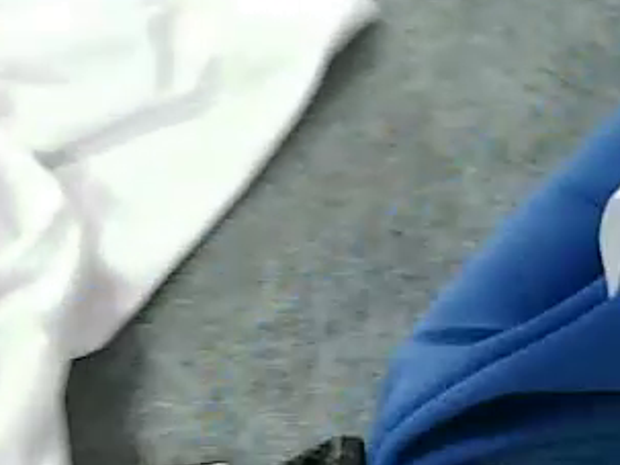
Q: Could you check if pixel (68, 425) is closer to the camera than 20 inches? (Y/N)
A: Y
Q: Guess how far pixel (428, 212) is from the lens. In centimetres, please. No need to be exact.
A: Estimated at 24 centimetres.
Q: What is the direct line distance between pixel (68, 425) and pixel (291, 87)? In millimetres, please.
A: roughly 110 millimetres
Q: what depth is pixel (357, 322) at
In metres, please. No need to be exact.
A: 0.24 metres.
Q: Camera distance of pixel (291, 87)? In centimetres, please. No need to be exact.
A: I'd estimate 26 centimetres.
